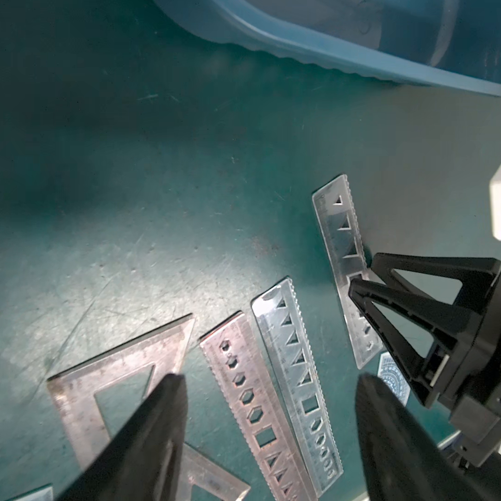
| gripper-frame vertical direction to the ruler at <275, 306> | down |
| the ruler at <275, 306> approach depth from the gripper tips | 3.7 inches |
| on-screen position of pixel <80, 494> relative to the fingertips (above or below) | below |
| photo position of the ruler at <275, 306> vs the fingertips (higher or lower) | higher |
